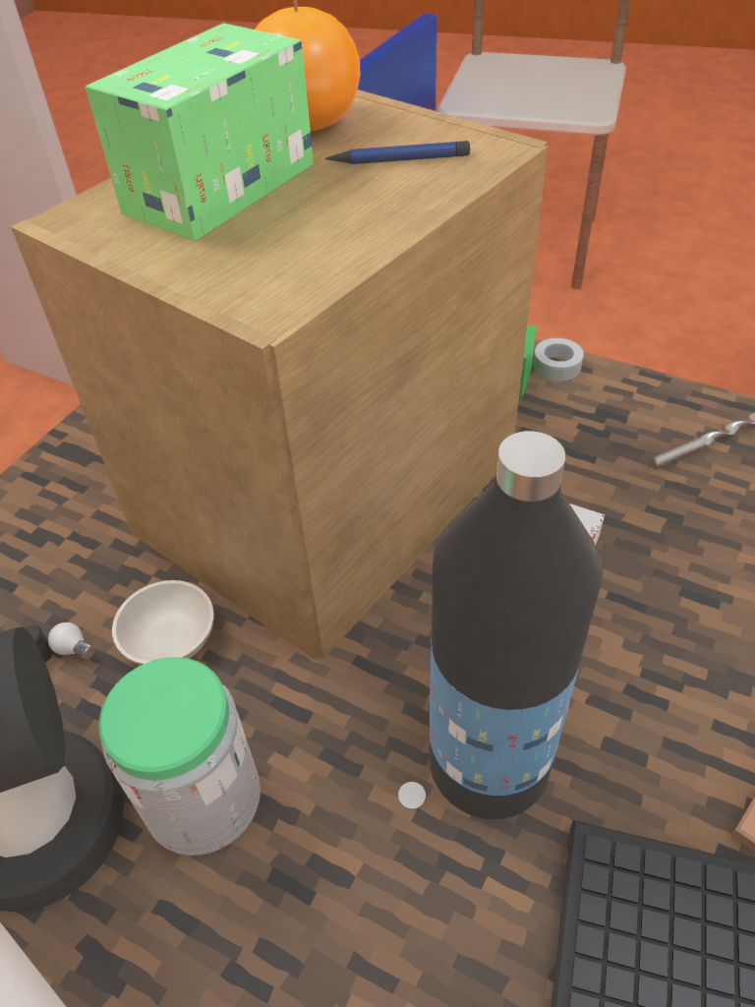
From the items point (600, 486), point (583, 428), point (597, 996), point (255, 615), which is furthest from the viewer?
point (583, 428)

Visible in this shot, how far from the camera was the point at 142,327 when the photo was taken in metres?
0.51

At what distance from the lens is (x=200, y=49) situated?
1.696 ft

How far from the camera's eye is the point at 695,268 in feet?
7.74

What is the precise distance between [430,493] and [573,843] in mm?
289

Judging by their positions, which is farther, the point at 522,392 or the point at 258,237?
the point at 522,392

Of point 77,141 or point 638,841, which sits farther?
point 77,141

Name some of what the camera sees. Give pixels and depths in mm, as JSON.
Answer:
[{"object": "coin", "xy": [412, 796], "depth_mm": 585}]

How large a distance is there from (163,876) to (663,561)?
0.47 meters

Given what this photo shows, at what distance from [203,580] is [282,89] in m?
0.39

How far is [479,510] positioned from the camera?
1.320 feet

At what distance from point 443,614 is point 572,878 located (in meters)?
0.23

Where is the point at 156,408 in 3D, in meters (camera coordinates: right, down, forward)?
(-0.152, -0.065, 0.566)

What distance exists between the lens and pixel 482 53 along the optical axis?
230.4 centimetres

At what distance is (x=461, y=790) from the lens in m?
0.56

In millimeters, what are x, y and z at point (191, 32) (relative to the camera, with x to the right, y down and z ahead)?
(-870, -2197, 3852)

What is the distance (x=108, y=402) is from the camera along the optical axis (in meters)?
0.61

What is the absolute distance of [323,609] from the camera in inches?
24.74
